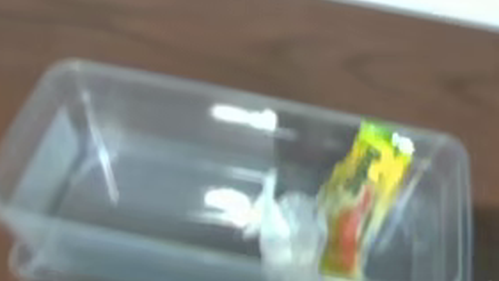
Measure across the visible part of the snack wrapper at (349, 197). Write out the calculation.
True span ~ 5.4 cm
Edge pixels: (323, 186), (388, 215)
Span in pixels = sqrt((388 - 323)**2 + (215 - 186)**2) = 71 px
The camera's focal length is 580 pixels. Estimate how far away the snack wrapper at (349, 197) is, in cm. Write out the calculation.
Depth = focal length * true span / span in pixels = 580 * 5.4 / 71 = 44.1 cm
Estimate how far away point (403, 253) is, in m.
0.479
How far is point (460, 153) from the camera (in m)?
0.429
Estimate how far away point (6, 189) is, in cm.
37.9
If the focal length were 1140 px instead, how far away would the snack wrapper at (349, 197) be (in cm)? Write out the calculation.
Depth = focal length * true span / span in pixels = 1140 * 5.4 / 71 = 86.7 cm
